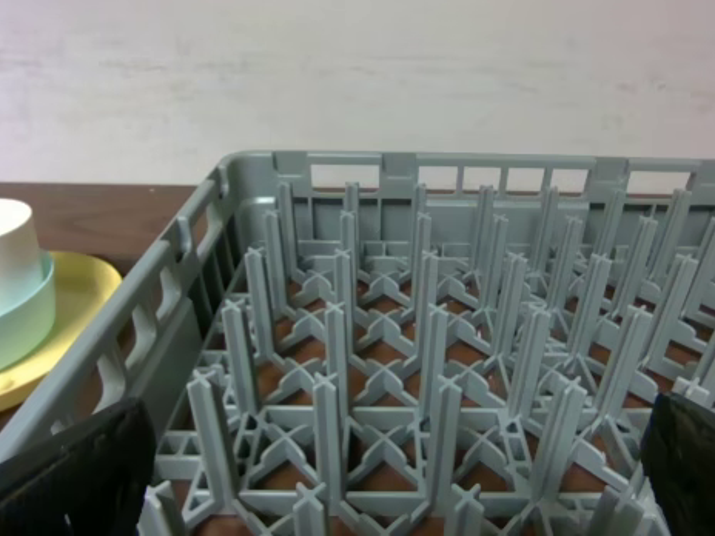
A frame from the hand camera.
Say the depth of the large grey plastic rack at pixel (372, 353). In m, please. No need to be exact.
Approximately 0.35 m.
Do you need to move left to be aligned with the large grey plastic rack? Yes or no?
Yes.
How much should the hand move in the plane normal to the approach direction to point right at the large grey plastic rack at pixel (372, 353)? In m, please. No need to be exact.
0.01 m left and 0.13 m down.
